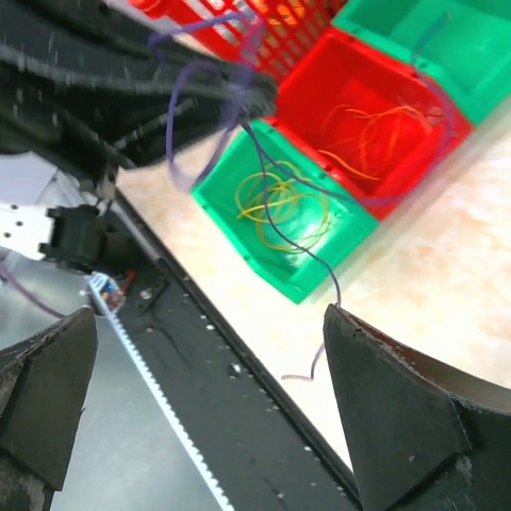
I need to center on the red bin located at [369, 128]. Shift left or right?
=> right
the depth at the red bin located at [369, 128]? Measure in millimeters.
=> 471
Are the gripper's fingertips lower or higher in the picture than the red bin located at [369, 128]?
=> lower
